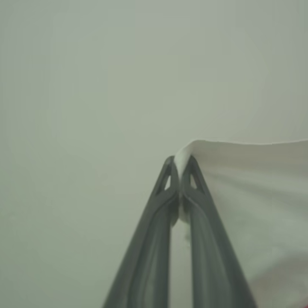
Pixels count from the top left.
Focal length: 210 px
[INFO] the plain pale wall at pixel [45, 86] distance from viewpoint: 42.6 cm
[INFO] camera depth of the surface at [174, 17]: 38.8 cm
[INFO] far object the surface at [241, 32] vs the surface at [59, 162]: the surface at [59, 162]
